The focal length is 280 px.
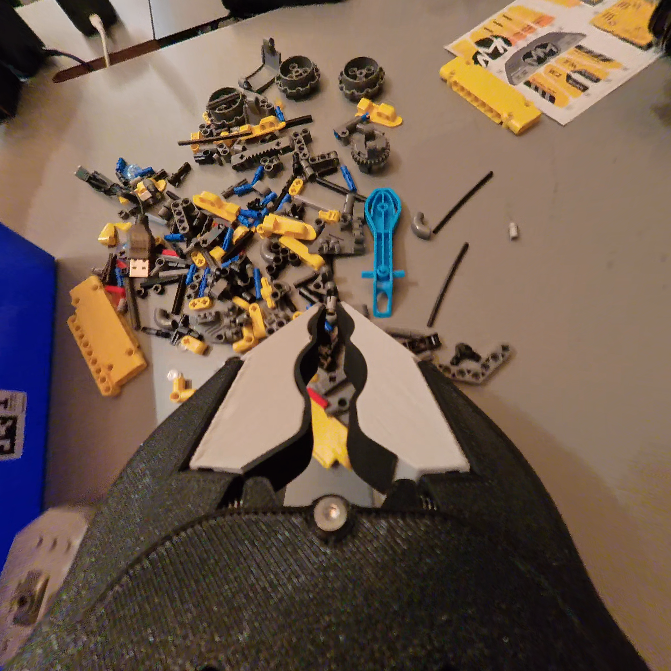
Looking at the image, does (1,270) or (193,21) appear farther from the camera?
(193,21)

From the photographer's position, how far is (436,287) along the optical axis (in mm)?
189

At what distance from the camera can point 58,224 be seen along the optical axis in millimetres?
243

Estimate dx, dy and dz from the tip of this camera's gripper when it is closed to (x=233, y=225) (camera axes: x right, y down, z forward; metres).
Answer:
(-0.077, -0.069, 0.060)

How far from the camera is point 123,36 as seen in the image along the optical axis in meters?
0.313

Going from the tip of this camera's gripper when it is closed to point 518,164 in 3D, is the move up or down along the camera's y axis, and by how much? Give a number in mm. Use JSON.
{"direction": "up", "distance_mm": 112}

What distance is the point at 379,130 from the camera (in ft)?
0.761

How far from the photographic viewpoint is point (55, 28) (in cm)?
33.4

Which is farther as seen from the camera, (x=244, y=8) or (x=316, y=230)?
(x=244, y=8)

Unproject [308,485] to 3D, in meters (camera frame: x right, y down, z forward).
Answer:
(-0.016, 0.087, 0.163)

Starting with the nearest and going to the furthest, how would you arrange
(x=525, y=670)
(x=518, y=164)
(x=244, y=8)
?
(x=525, y=670) < (x=518, y=164) < (x=244, y=8)

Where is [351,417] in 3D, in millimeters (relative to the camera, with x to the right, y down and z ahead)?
(4, 22, 76)

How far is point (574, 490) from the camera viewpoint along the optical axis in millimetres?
147

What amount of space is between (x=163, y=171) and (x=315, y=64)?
0.164 meters

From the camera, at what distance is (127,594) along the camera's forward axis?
4.2 centimetres

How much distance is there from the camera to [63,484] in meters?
0.178

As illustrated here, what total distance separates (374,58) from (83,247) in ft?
0.999

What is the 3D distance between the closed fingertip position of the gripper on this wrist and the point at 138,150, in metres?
0.262

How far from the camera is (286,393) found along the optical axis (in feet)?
0.272

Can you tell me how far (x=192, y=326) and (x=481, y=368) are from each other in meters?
0.191

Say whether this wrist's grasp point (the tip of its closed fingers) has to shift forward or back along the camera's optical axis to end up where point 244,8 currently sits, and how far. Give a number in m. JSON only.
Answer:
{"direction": "forward", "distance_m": 0.147}

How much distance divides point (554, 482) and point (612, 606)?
5.4 centimetres

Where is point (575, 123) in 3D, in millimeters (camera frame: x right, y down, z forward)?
(181, -160, 212)

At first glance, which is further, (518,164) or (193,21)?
(193,21)

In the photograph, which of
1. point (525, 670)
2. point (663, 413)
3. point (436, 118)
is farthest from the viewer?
point (436, 118)

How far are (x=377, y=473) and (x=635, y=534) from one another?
0.544ft

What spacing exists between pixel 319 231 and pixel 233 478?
180mm
